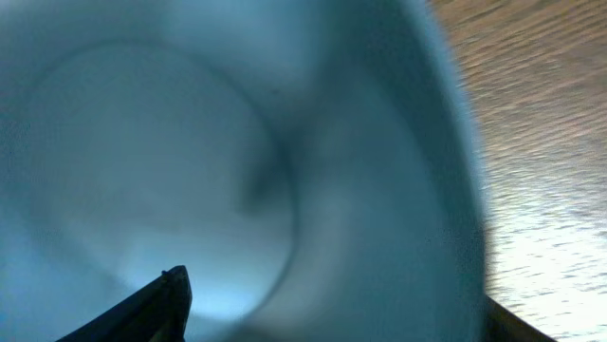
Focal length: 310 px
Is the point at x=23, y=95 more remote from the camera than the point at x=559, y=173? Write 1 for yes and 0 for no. 1
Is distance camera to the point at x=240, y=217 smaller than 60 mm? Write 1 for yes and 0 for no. 0
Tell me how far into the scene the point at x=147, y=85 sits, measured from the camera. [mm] 109 mm.
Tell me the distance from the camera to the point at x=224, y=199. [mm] 114 mm.
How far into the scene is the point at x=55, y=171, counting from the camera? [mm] 122 mm.
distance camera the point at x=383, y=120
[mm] 95 mm.
